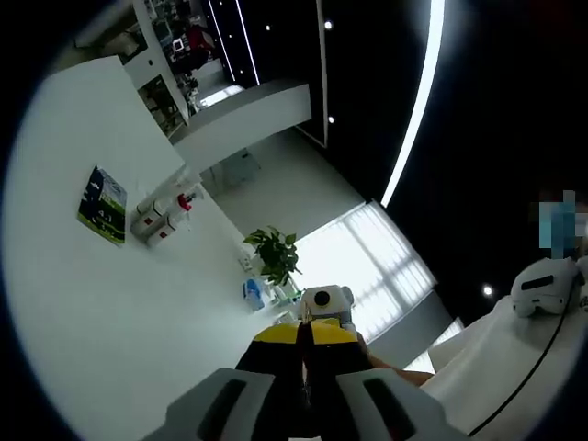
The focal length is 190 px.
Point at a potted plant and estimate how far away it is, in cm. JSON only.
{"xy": [274, 247], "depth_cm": 108.7}
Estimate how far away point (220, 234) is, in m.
1.01
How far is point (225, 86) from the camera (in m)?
4.67
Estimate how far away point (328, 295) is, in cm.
27.4
